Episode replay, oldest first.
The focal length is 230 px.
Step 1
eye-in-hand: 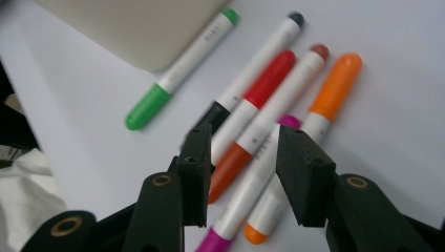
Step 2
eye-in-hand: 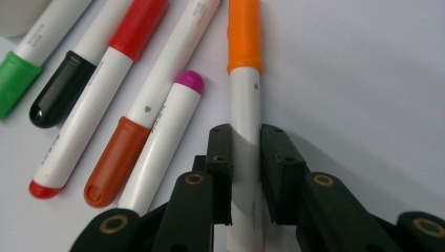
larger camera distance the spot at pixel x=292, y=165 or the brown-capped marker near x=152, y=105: The brown-capped marker near x=152, y=105.
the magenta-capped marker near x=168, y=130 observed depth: 4.6 in.
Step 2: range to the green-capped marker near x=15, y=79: 5.6 in.
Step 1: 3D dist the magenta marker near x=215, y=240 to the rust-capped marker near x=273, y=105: 3.9 in.
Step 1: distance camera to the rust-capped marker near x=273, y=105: 6.4 in.
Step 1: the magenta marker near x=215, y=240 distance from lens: 5.9 in.
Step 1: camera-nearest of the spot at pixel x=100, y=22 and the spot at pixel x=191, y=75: The spot at pixel x=100, y=22.
